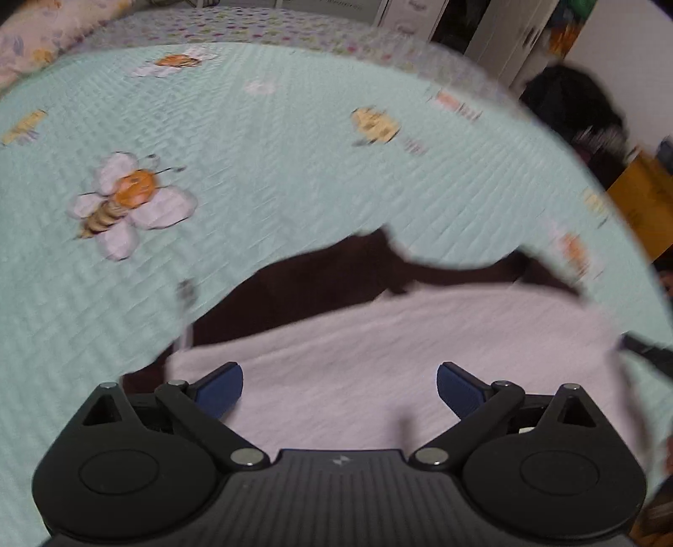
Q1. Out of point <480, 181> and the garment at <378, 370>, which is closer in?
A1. The garment at <378, 370>.

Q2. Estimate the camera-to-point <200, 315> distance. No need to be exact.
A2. Approx. 19 cm.

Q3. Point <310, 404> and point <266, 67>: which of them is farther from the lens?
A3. Point <266, 67>.

